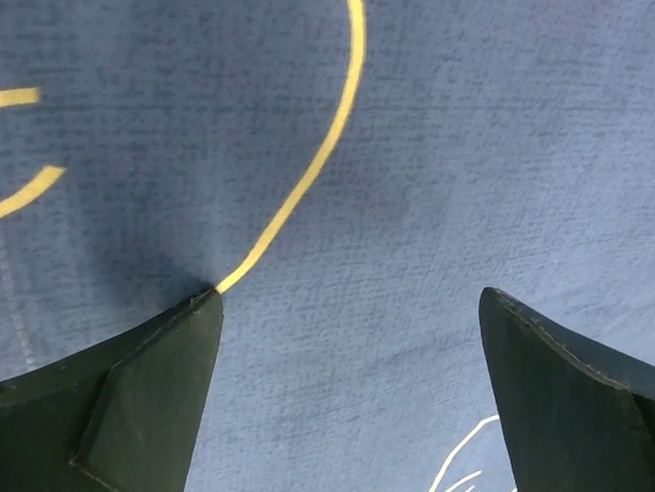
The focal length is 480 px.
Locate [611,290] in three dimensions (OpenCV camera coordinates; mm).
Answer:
(154, 24, 253)

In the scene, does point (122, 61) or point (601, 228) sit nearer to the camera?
point (122, 61)

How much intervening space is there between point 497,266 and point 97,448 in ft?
0.53

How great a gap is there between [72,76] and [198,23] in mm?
28

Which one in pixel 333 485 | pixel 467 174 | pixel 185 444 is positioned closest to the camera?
pixel 185 444

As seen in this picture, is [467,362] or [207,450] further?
[467,362]

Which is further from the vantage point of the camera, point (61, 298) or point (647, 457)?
point (61, 298)

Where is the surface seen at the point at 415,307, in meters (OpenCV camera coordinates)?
(0.035, 0.024, 0.190)

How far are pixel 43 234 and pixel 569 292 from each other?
22.6 cm

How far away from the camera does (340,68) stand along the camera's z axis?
0.12m

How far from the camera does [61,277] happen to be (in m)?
0.12

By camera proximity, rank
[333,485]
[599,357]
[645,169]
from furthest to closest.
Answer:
[333,485] > [645,169] > [599,357]

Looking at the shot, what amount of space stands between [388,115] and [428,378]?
0.14 metres

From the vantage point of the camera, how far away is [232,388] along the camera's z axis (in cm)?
17.2

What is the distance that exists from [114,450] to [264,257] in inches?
2.82

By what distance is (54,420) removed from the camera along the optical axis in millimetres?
69

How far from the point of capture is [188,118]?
0.377 ft

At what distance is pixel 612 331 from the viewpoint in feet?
0.94

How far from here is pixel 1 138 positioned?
0.333 feet

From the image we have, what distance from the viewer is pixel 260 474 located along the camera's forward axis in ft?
0.68

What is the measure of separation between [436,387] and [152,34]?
193 mm

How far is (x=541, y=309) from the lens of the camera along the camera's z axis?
23.3 cm

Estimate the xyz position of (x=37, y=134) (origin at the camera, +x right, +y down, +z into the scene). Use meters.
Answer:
(-0.062, -0.024, 0.104)
